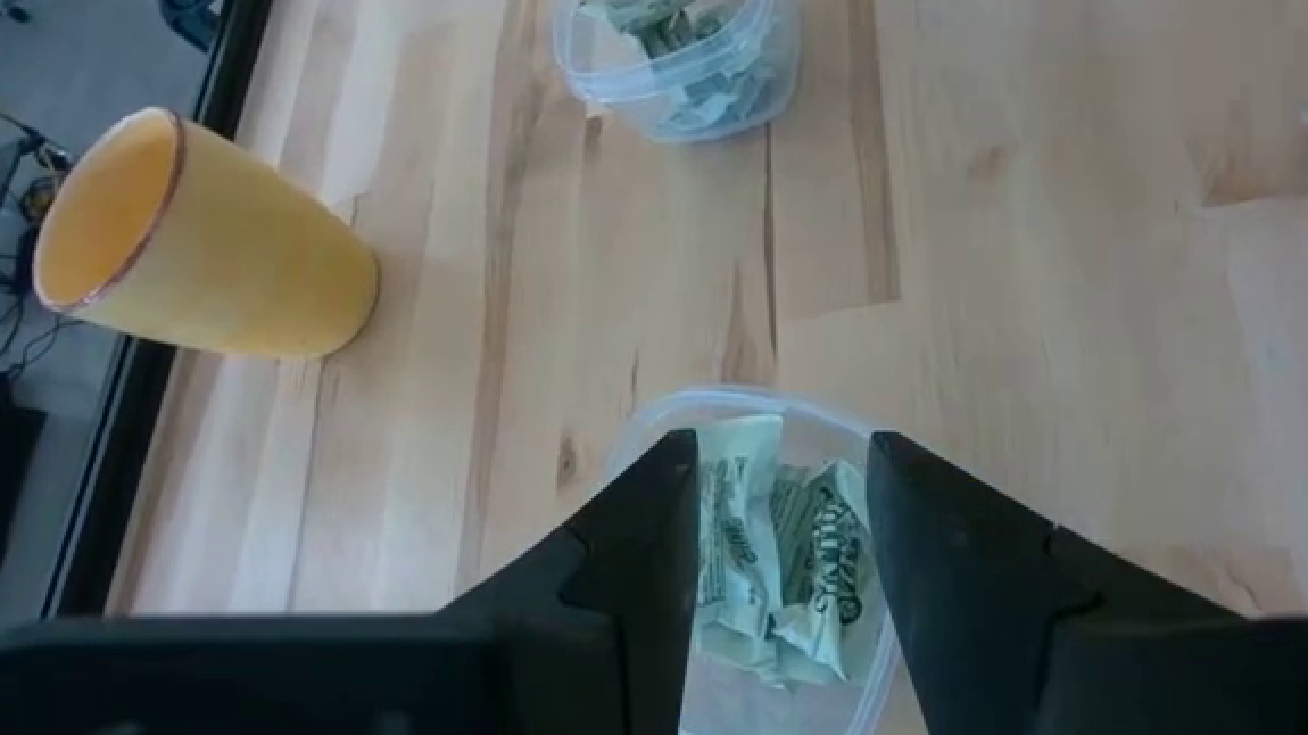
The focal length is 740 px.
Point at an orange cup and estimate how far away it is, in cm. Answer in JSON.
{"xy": [199, 258], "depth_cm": 27.0}
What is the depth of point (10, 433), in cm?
205.7
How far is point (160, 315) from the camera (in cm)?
27.5
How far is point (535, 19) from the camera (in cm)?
36.6
